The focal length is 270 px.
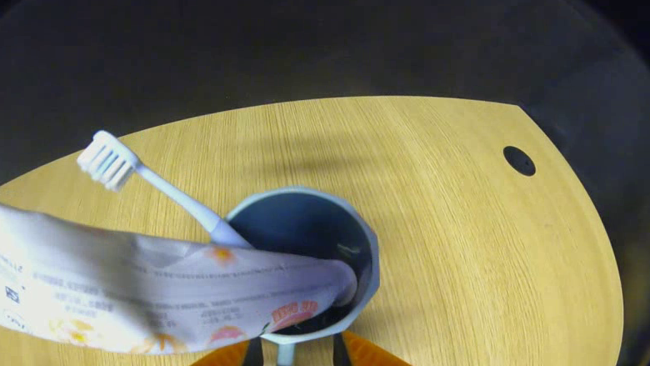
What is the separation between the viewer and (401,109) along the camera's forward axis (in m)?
0.336

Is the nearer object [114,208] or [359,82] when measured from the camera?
[114,208]

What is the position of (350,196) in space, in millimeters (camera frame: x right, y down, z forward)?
(24, 14, 253)

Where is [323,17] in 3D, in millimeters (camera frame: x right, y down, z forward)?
(6, -193, 224)

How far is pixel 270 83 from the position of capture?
0.299m

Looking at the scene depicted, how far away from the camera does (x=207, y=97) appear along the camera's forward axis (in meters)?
0.295

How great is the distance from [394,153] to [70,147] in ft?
1.550

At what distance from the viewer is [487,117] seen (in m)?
0.348

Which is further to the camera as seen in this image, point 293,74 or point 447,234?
point 293,74

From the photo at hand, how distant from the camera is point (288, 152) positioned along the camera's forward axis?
285mm

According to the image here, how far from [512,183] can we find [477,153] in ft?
0.206

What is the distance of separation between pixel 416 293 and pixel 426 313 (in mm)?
22

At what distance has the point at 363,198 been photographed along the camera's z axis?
0.253m

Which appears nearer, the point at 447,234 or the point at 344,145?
the point at 447,234

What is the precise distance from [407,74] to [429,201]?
0.615ft

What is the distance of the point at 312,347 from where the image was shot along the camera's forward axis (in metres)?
0.167

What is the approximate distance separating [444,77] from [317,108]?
0.184 m

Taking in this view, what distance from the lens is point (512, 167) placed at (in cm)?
29.0

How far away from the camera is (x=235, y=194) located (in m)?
0.254

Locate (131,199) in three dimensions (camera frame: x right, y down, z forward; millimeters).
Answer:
(-218, 14, 245)

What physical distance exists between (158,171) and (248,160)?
0.373 feet
